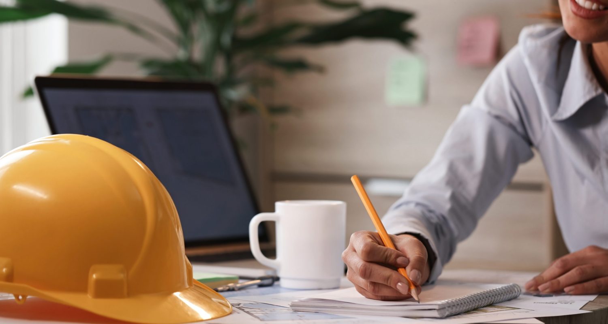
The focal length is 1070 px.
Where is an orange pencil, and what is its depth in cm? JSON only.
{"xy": [380, 229], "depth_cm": 110.0}
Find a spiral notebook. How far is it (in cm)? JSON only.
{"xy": [428, 304], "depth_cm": 99.0}
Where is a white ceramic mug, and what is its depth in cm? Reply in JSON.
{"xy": [305, 242], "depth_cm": 115.3}
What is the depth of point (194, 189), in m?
1.49
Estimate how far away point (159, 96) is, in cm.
149.8
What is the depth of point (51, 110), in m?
1.39
